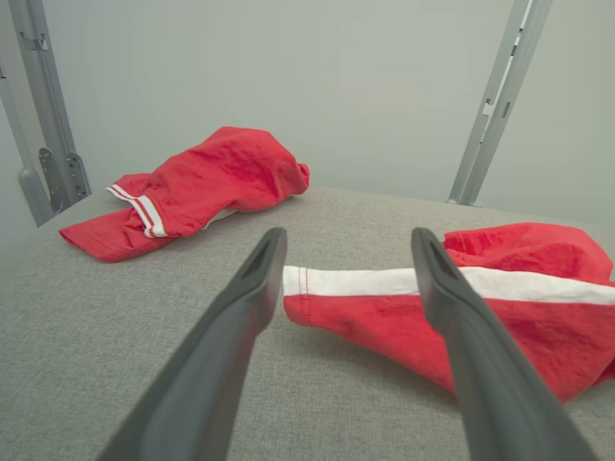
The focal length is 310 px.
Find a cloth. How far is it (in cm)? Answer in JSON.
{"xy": [237, 173], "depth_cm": 36.0}
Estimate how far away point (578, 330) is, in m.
0.185
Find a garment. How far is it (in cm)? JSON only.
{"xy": [593, 327], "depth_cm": 18.4}
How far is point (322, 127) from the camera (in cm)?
73.0
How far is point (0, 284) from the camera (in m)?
0.246
